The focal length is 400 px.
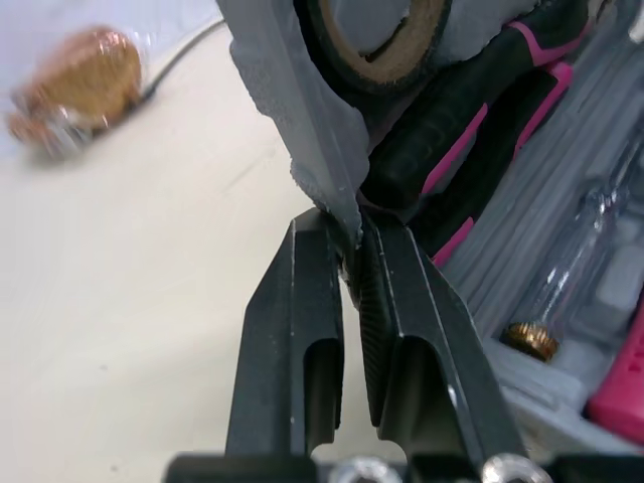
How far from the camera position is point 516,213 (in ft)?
0.437

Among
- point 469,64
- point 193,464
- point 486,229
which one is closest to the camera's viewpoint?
point 193,464

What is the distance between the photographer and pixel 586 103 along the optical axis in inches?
5.88

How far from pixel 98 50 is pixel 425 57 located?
0.431 metres

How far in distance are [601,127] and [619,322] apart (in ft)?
0.251

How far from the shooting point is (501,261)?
0.127 meters

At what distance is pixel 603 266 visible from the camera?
0.126 m

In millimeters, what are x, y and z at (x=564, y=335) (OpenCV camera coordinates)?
(72, 28, 118)

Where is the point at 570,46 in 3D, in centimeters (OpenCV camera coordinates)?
(7.4, -5.8, 11.7)

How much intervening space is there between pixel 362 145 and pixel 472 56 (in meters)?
0.045

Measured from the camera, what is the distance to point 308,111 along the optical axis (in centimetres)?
6.4

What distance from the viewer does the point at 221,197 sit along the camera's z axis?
0.931 feet

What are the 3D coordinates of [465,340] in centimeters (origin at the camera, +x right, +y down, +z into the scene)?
(2.2, 1.5, 6.0)

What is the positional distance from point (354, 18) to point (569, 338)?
4.24 inches

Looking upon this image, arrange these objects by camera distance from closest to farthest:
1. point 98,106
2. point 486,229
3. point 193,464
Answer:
point 193,464 → point 486,229 → point 98,106

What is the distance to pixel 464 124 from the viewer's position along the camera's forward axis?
3.76 inches

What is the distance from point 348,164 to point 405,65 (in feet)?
0.101

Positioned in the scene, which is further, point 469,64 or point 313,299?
point 469,64

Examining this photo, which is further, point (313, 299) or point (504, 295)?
point (504, 295)

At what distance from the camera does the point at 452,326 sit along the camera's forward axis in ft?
0.201

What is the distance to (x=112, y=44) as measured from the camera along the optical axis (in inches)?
15.98

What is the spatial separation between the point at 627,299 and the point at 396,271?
0.288 feet

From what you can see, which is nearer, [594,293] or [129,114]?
[594,293]
